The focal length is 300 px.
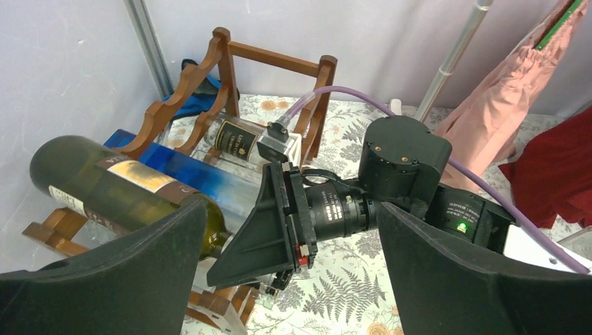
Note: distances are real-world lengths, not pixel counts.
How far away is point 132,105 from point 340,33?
493mm

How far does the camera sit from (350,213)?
0.934ft

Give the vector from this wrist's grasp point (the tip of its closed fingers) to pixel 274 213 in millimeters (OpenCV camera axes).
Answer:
(-18, 20, 124)

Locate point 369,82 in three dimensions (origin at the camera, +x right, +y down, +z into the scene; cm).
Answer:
(19.3, -23.6, 80.2)

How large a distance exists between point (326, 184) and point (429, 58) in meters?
0.609

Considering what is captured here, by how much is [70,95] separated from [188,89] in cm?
18.0

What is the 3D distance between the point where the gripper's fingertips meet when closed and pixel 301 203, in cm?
11.7

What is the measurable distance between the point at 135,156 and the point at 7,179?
14.5 cm

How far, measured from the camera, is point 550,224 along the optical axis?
624 millimetres

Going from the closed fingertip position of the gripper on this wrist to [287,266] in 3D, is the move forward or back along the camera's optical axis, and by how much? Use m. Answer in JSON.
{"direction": "forward", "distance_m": 0.109}

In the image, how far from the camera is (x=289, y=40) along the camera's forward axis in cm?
70.4

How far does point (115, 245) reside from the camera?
9.0 centimetres

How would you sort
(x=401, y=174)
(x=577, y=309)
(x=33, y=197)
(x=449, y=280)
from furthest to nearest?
(x=33, y=197) > (x=401, y=174) > (x=449, y=280) > (x=577, y=309)

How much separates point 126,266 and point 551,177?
0.783m

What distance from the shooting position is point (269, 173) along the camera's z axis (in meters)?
0.284

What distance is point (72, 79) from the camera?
47.1cm

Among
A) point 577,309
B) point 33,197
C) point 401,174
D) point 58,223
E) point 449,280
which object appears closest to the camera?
point 577,309

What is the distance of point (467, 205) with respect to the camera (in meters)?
0.275

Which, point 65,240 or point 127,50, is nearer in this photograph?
point 65,240

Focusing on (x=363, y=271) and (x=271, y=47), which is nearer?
(x=363, y=271)

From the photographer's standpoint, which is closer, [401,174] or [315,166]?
[401,174]

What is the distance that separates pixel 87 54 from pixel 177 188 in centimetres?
37.7

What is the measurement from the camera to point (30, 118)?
1.304ft

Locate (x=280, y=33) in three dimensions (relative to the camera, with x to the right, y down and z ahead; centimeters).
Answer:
(-3.8, -31.7, 68.9)

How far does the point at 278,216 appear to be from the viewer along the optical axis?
0.271m

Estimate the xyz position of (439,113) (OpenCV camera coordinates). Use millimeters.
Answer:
(406, -164, 853)

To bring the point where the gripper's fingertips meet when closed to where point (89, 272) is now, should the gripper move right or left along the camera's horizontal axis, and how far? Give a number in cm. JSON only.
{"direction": "left", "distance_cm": 4.5}
